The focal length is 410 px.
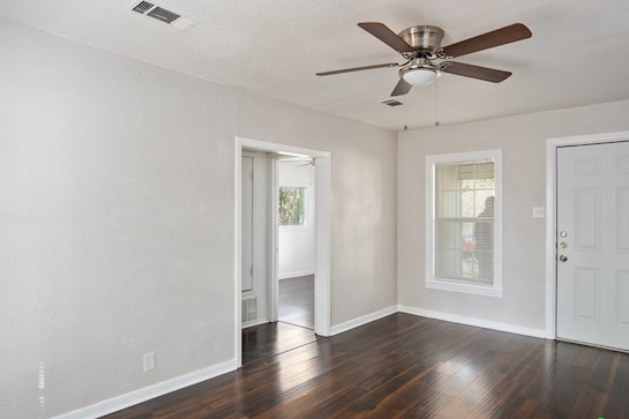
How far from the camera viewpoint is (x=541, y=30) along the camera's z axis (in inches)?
97.4

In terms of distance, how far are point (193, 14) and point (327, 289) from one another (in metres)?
3.21

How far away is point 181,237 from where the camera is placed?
3316 millimetres

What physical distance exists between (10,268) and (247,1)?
2.09 meters

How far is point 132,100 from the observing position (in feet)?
9.96

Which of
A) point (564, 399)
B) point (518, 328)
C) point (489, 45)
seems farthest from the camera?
point (518, 328)

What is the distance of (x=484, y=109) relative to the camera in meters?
4.40

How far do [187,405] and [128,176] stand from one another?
5.68ft

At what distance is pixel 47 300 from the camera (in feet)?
8.64

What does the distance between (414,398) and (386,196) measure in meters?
2.96

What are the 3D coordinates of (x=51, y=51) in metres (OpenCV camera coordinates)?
(-1.69, -1.02, 2.65)

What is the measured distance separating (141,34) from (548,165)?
165 inches

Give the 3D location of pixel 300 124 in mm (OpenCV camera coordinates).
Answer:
(-145, -909, 4338)

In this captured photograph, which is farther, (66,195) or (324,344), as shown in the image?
(324,344)

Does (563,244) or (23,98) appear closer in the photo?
(23,98)

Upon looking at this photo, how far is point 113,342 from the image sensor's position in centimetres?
294

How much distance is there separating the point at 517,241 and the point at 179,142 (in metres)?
3.83

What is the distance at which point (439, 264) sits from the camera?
5.43m

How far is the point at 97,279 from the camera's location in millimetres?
2853

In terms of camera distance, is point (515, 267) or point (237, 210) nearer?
point (237, 210)

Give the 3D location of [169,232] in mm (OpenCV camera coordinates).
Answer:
(-1141, 180, 3241)

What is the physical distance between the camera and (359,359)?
394cm

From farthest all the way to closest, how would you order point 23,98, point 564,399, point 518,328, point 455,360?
point 518,328 > point 455,360 > point 564,399 > point 23,98
